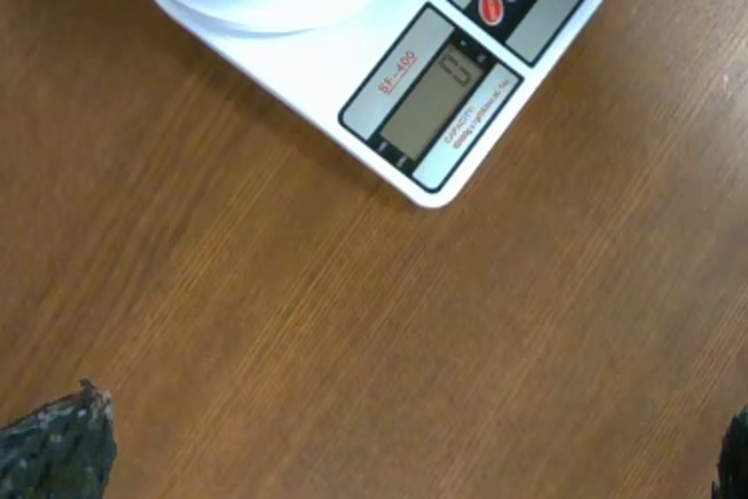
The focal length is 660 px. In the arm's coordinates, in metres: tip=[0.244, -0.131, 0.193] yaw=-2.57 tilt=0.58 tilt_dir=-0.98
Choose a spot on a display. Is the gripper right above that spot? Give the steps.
Display: pixel (455, 73)
Going straight down, the gripper lands at: (429, 336)
Error right in the image ≈ 0.011 m
Error up in the image ≈ 0.117 m
Image right, in the arm's axes = (cos(yaw), sin(yaw)) = (cos(-2.57), sin(-2.57)) = (-0.841, -0.541)
Image up, in the arm's axes = (-sin(yaw), cos(yaw)) = (0.541, -0.841)
Move = error right × image right + error up × image up = 0.011 × (-0.841, -0.541) + 0.117 × (0.541, -0.841) = (0.054, -0.104) m
Target = tip + move = (0.244, -0.131) + (0.054, -0.104) = (0.298, -0.235) m
Distance to move = √(0.054² + (-0.104)²) = 0.117 m
Lined up (within 0.02 m)? 0.117 ≥ 0.02, so no
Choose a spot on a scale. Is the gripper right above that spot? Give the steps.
Scale: pixel (407, 45)
Going straight down, the gripper lands at: (429, 336)
Error right in the image ≈ -0.011 m
Error up in the image ≈ 0.129 m
Image right, in the arm's axes = (cos(yaw), sin(yaw)) = (cos(-2.57), sin(-2.57)) = (-0.841, -0.541)
Image up, in the arm's axes = (-sin(yaw), cos(yaw)) = (0.541, -0.841)
Move = error right × image right + error up × image up = -0.011 × (-0.841, -0.541) + 0.129 × (0.541, -0.841) = (0.079, -0.103) m
Target = tip + move = (0.244, -0.131) + (0.079, -0.103) = (0.323, -0.234) m
Distance to move = √(0.079² + (-0.103)²) = 0.130 m
Lined up (within 0.02 m)? 0.130 ≥ 0.02, so no
